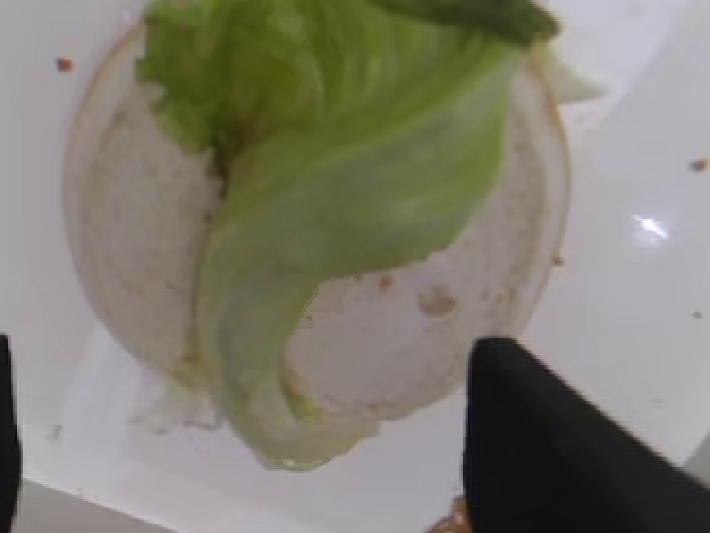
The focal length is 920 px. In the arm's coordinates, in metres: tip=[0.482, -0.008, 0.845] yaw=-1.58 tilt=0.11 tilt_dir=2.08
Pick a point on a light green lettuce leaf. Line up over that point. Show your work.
Light green lettuce leaf: at (335, 172)
Where the gripper would land: (265, 241)
Gap right in the image: about 0.011 m
Gap up in the image: about 0.014 m
Image right, in the arm's axes = (cos(yaw), sin(yaw)) = (cos(-1.58), sin(-1.58)) = (-0.009, -1.000)
Image up, in the arm's axes = (-sin(yaw), cos(yaw)) = (1.000, -0.009)
Move = gap right * image right + gap up * image up = 0.011 * (-0.009, -1.000) + 0.014 * (1.000, -0.009) = (0.014, -0.011) m
New position = tip + move = (0.482, -0.008) + (0.014, -0.011) = (0.496, -0.019) m
Distance to move = sqrt(0.014^2 + (-0.011)^2) = 0.018 m
Lined up before moving (within 0.02 m)? 0.018 < 0.02, so yes
